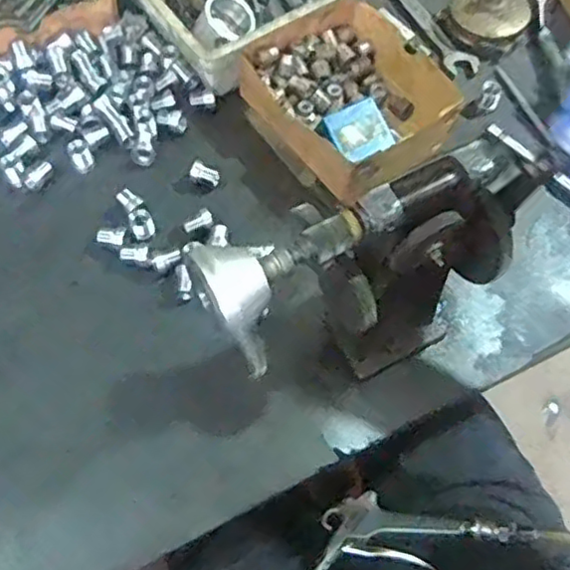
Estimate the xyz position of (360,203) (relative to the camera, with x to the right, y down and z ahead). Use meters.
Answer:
(0.041, -0.044, 0.365)

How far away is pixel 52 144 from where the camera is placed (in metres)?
0.581

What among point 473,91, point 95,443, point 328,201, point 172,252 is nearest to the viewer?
point 95,443

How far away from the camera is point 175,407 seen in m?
0.476

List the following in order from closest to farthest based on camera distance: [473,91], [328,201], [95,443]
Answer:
[95,443]
[328,201]
[473,91]

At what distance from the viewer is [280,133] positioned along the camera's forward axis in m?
0.602

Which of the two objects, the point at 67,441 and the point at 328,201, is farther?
the point at 328,201

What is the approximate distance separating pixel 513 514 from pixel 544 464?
61.2 cm

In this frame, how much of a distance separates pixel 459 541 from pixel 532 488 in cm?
9.1

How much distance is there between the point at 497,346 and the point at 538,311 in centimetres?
5.1

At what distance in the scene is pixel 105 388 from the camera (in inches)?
18.94

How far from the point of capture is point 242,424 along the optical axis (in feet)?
1.556

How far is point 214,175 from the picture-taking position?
0.570 meters

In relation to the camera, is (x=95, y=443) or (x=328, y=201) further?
(x=328, y=201)

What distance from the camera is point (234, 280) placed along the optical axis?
32.8 cm

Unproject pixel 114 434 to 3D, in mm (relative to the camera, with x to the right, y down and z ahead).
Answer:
(-126, 111, 465)

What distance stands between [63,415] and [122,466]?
0.061m

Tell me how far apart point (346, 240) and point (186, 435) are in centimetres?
20.1

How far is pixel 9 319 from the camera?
0.505m

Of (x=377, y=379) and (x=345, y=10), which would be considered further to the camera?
(x=345, y=10)

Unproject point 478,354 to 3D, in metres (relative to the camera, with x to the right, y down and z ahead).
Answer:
(0.154, 0.057, 0.520)

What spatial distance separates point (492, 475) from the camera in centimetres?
58.5

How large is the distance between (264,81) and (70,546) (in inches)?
16.55
